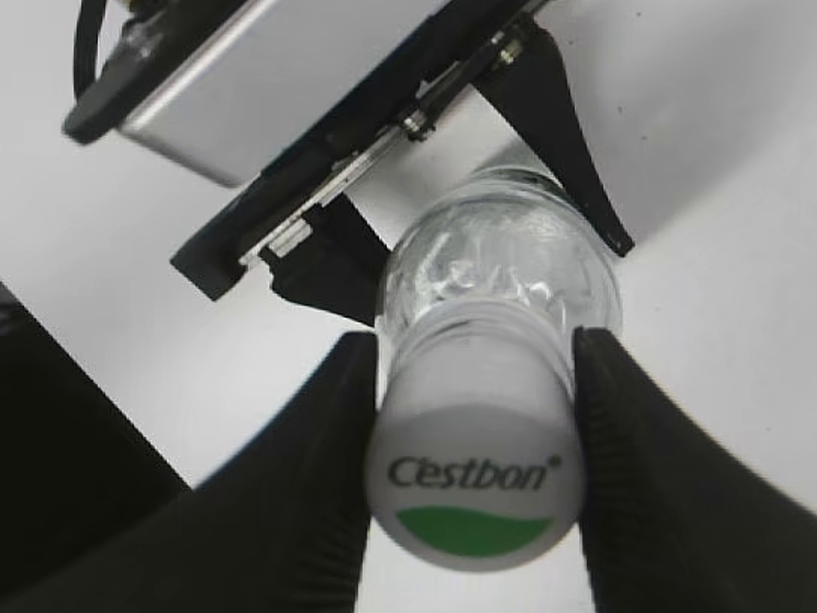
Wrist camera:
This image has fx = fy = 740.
[request] If the camera's far clipping plane were pulled steadily inward, which of the white cap seen at (476, 470) or the bottle seen at (489, 244) would get clipped first?
[reply] the bottle
[request] If this photo were flipped upside down, would the bottle seen at (489, 244) appear above the white cap seen at (476, 470)?
[reply] no
[request] Suppose a radar at the camera lens pinged once. Would the echo off the bottle seen at (489, 244) arrive after the echo off the white cap seen at (476, 470)?
[reply] yes
[request] If a horizontal line sweeps down the photo from its top edge, which would it touch first, the white cap seen at (476, 470) or the bottle seen at (489, 244)?
[reply] the bottle
